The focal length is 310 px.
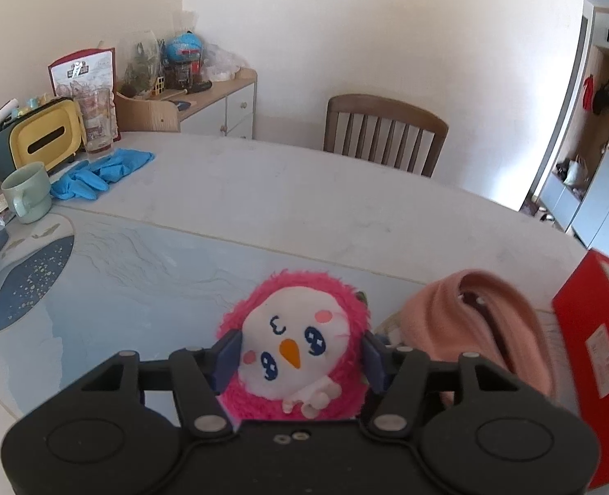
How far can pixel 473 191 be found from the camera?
46.99 inches

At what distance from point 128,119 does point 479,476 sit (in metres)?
0.825

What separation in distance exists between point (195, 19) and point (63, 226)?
107.6 cm

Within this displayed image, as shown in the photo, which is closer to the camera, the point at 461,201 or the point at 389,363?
the point at 389,363

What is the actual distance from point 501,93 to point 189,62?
116.0 centimetres

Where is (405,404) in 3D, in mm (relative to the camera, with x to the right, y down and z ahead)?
(25, 38, 64)

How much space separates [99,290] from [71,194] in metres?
0.247

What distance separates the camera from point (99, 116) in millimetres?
468

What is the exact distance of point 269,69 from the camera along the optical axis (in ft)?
3.442

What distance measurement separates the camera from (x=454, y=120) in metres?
1.028

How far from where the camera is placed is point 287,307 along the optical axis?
0.452ft

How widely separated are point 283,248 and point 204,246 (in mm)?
93

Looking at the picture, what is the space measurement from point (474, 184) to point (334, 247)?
3.632 ft

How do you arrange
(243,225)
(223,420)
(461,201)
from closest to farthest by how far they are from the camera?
1. (223,420)
2. (243,225)
3. (461,201)

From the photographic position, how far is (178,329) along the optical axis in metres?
0.257

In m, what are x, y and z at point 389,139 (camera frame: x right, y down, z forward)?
(0.319, -0.411, 1.075)

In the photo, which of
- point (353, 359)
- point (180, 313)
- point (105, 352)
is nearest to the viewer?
point (353, 359)

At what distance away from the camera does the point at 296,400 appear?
120mm

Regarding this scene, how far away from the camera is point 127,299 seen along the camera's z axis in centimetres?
27.2

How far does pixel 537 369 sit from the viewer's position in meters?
0.183

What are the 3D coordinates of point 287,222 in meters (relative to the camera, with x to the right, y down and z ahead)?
(-0.022, -0.032, 0.397)

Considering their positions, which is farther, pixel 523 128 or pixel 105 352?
pixel 523 128
